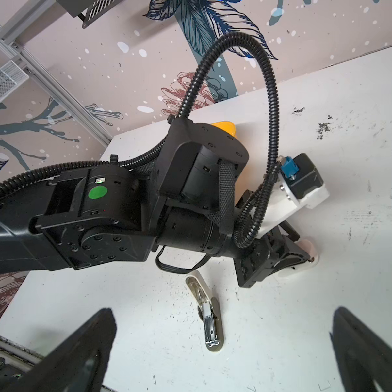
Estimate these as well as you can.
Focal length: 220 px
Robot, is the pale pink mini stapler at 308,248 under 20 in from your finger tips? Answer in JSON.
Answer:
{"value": true}
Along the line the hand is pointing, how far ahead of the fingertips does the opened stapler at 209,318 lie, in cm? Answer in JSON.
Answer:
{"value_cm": 15.4}
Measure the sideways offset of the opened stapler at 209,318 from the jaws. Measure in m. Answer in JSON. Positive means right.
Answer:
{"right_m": -0.018}
